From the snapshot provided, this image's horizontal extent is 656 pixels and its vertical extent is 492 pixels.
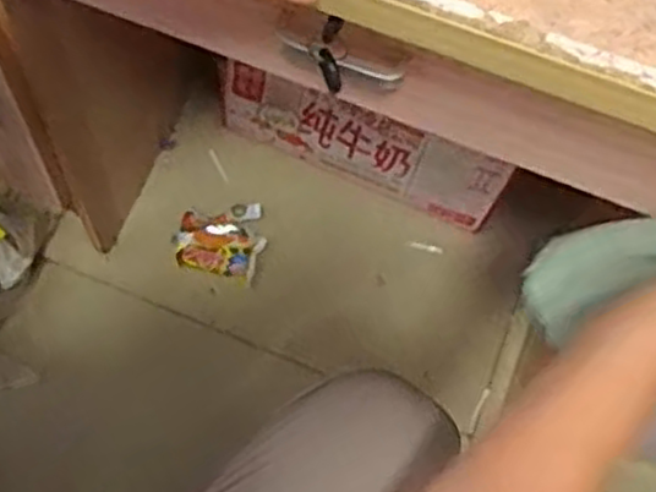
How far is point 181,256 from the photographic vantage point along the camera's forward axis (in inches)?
41.46

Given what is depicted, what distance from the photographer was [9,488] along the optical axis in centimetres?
96.0

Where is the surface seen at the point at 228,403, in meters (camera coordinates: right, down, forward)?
(-0.113, 0.178, 1.015)

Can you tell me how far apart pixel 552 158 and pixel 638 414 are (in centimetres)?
13.5

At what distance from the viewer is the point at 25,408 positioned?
3.255ft

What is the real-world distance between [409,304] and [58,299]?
410mm

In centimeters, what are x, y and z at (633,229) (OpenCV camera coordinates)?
(15.9, -0.9, 48.9)

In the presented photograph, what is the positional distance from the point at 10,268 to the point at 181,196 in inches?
8.79

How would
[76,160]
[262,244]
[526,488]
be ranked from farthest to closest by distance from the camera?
[262,244]
[76,160]
[526,488]

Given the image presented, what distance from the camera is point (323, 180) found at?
1092 millimetres

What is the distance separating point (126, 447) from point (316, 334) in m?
0.25

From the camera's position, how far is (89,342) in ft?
3.36

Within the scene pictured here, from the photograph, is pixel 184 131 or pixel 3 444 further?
pixel 184 131

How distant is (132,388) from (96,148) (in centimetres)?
27.7

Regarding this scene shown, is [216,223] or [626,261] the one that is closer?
[626,261]

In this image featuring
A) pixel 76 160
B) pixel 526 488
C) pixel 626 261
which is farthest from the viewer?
pixel 76 160

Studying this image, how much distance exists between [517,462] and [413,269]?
2.165 ft

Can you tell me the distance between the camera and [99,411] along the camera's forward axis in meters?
1.01

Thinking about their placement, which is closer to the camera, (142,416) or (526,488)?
(526,488)

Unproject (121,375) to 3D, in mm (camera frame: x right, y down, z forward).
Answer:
(-237, 149, 1019)

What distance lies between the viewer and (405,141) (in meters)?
0.97

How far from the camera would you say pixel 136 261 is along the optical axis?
1052 mm

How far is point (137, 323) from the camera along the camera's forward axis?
1036mm
